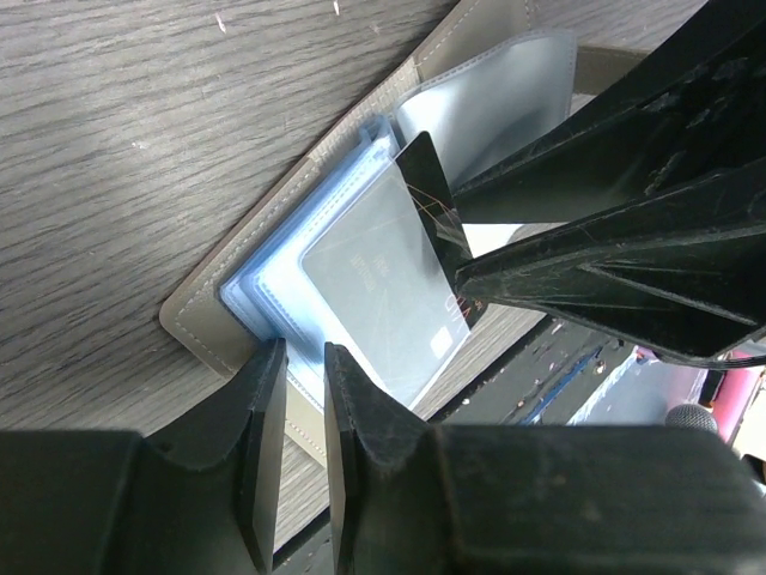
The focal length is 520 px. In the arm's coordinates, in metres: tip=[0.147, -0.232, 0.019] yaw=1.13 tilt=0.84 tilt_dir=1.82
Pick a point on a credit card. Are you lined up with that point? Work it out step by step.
Credit card: pixel (385, 282)
Spot straight below the gripper: (300, 352)
Gap right in the picture ≈ 0.029 m
Gap up in the picture ≈ 0.017 m
Picture right, in the arm's axes = (cos(yaw), sin(yaw)) = (cos(1.13), sin(1.13)) = (0.427, 0.904)
Picture up, in the arm's axes = (-sin(yaw), cos(yaw)) = (-0.904, 0.427)
Move = gap right · picture right + gap up · picture up = 0.029 · (0.427, 0.904) + 0.017 · (-0.904, 0.427) = (-0.003, 0.033) m
Target = tip + move = (0.147, -0.232) + (-0.003, 0.033) = (0.144, -0.199) m
Length of the move = √((-0.003)² + 0.033²) = 0.033 m
Lined up (within 0.02 m)? 0.033 ≥ 0.02, so no
